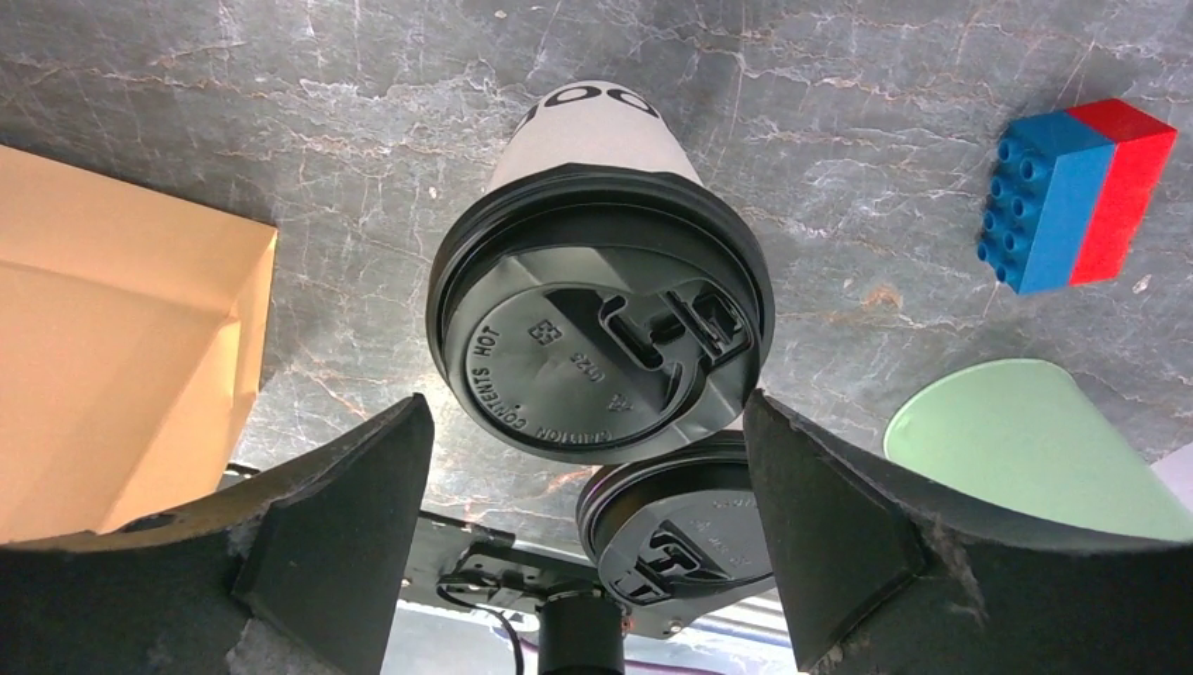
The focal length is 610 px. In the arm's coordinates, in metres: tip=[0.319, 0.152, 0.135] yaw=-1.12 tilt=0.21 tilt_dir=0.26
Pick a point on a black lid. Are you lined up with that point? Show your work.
Black lid: at (602, 301)
Where the gripper would land: (586, 386)
Offset right in the picture ≈ 0.004 m
Offset up in the picture ≈ 0.027 m
Picture right, in the arm's axes = (cos(yaw), sin(yaw)) = (cos(-1.12), sin(-1.12)) = (0.436, -0.900)
Picture up, in the arm's axes = (-sin(yaw), cos(yaw)) = (0.900, 0.436)
Move = offset right × picture right + offset up × picture up = 0.004 × (0.436, -0.900) + 0.027 × (0.900, 0.436) = (0.026, 0.008) m
Goal = tip + move = (0.319, 0.152) + (0.026, 0.008) = (0.345, 0.160) m
Length of the move = √(0.026² + 0.008²) = 0.027 m
Lined up (within 0.02 m)? 0.027 ≥ 0.02, so no
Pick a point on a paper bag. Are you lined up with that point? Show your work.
Paper bag: at (134, 270)
Where the gripper would land: (586, 386)
Offset right in the picture ≈ -0.158 m
Offset up in the picture ≈ -0.010 m, ignoring height (the point only appears above the landing spot because of the viewpoint)
Picture right, in the arm's axes = (cos(yaw), sin(yaw)) = (cos(-1.12), sin(-1.12)) = (0.436, -0.900)
Picture up, in the arm's axes = (-sin(yaw), cos(yaw)) = (0.900, 0.436)
Move = offset right × picture right + offset up × picture up = -0.158 × (0.436, -0.900) + (-0.010) × (0.900, 0.436) = (-0.078, 0.138) m
Goal = tip + move = (0.319, 0.152) + (-0.078, 0.138) = (0.241, 0.290) m
Length of the move = √((-0.078)² + 0.138²) = 0.159 m
Lined up (within 0.02 m)? 0.159 ≥ 0.02, so no
